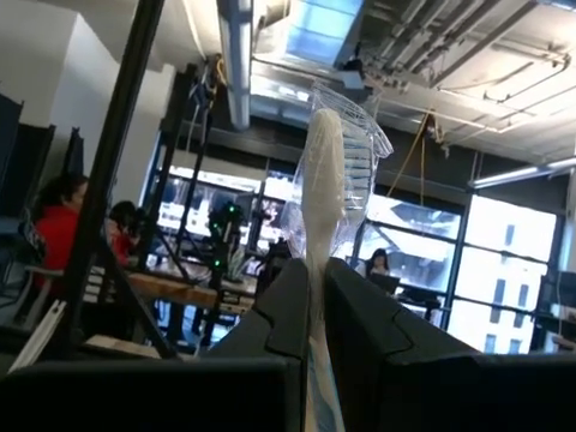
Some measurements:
the spot at 425,252 observed depth - 4.82 m
the spot at 21,355 observed depth - 0.60 m
the spot at 432,48 observed depth - 3.19 m
